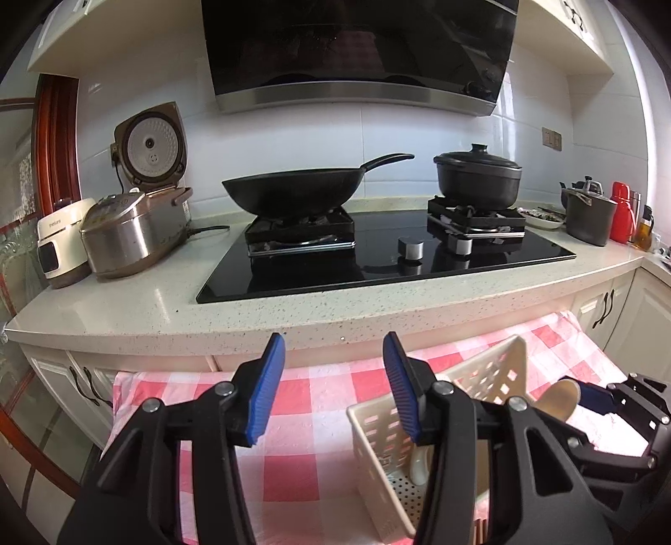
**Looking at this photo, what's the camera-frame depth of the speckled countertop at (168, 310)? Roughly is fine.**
0.34 metres

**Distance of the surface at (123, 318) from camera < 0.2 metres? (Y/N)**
N

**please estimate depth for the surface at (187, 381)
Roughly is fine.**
0.33 metres

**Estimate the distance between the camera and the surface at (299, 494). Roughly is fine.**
0.19 metres

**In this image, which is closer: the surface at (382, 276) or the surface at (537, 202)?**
The surface at (382, 276)

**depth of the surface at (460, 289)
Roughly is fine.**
0.34 metres

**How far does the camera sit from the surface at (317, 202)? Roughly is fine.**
0.47 metres

